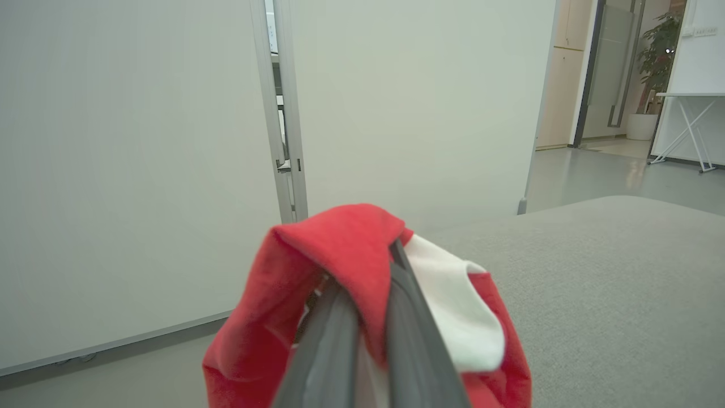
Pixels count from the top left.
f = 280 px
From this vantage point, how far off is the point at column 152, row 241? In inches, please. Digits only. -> 26.9
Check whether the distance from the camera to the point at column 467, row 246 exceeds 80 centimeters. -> No.
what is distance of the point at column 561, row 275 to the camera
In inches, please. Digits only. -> 17.4
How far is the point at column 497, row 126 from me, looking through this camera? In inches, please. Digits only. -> 39.4
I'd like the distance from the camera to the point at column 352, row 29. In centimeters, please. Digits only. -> 71.0
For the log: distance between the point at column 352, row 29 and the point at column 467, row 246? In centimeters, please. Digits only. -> 60.4
